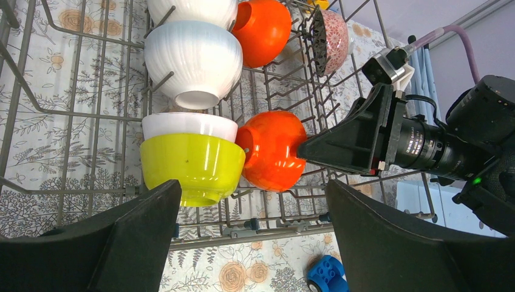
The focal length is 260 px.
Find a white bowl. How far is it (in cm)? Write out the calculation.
Position in the image: (165, 123)
Endpoints: (142, 125), (237, 128)
Span in pixels = √((237 − 142)² + (128 − 125)²) = 95 px
Actual span ≈ 10.0 cm
Depth = focal length × actual span / span in pixels = 260 × 10.0 / 95 = 27.4 cm
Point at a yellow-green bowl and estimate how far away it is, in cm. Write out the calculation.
Position in the image: (199, 159)
Endpoints: (143, 170), (241, 170)
Span in pixels = 241 − 143 = 98 px
Actual span ≈ 9.7 cm
Depth = focal length × actual span / span in pixels = 260 × 9.7 / 98 = 25.7 cm
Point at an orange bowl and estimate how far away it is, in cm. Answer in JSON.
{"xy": [262, 28], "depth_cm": 38.0}
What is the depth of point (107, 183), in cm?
31.8
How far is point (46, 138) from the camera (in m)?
0.301
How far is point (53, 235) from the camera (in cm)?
6.7
